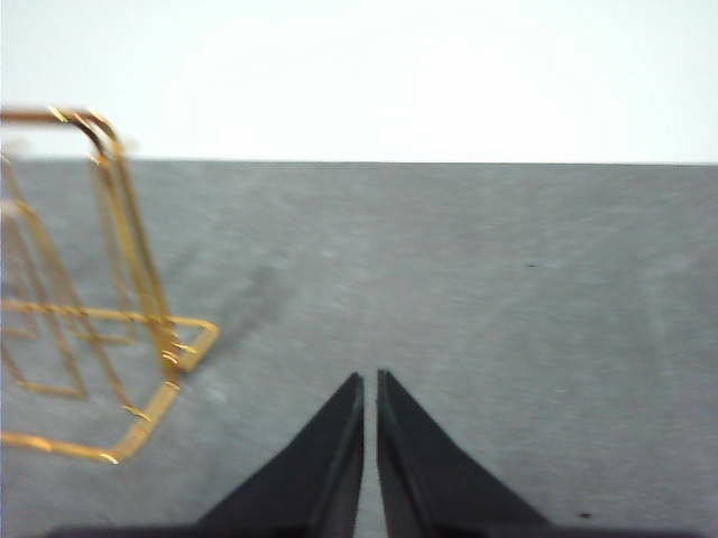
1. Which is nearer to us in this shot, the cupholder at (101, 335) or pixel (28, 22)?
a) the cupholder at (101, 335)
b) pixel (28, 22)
a) the cupholder at (101, 335)
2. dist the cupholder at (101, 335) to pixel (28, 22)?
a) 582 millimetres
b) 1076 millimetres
a) 582 millimetres
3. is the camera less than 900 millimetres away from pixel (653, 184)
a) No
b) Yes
b) Yes
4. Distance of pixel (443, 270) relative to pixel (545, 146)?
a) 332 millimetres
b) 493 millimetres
a) 332 millimetres
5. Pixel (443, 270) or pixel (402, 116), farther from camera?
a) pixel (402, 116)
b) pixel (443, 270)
a) pixel (402, 116)
